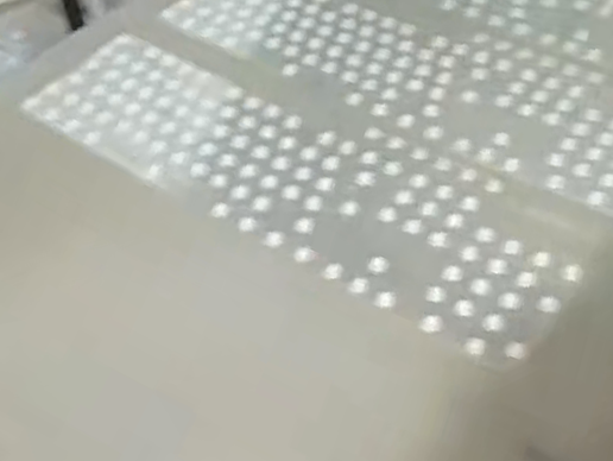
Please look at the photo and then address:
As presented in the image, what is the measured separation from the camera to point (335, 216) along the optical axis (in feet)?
1.747

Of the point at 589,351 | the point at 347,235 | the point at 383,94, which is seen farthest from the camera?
the point at 383,94

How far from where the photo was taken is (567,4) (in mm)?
670

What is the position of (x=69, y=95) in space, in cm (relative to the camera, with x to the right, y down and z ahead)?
(-17.5, -10.0, 62.6)

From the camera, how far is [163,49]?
0.655m

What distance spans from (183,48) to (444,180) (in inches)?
9.54

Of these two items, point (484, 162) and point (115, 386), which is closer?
point (115, 386)

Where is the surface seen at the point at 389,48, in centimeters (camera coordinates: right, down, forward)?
(6.4, -14.1, 64.9)

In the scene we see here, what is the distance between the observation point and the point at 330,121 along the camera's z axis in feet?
1.941

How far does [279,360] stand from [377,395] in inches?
2.29

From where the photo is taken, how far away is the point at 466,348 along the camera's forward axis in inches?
18.01

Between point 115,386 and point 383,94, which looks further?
point 383,94

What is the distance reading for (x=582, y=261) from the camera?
48.6 cm

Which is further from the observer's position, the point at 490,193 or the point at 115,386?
the point at 490,193

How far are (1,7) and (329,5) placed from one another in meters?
1.252

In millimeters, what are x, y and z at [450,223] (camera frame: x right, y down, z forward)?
(89, -4, 522)

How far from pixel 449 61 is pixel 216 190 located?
0.209 m

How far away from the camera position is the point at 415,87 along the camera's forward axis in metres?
0.615

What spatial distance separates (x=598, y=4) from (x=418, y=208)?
267 millimetres

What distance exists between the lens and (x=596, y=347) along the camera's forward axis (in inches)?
17.59

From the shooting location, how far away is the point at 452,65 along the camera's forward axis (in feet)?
2.060

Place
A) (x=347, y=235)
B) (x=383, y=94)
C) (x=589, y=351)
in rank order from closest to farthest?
(x=589, y=351) < (x=347, y=235) < (x=383, y=94)

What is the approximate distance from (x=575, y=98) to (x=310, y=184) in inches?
7.90
